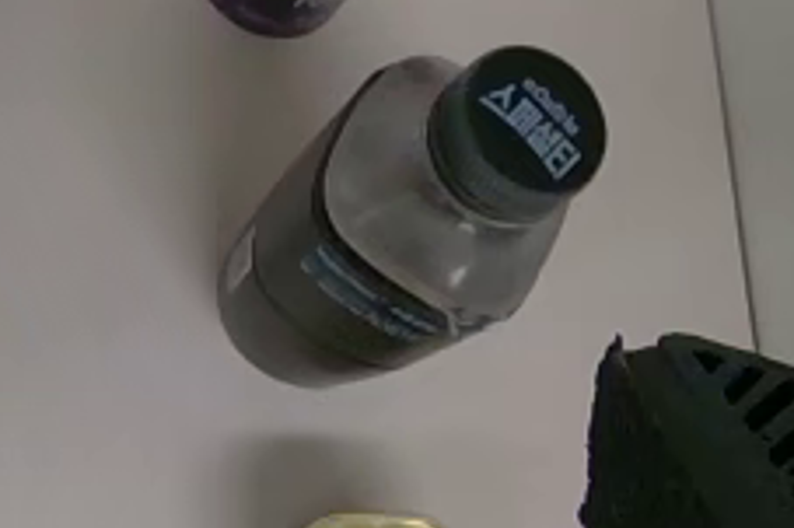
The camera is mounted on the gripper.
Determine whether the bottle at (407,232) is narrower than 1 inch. No
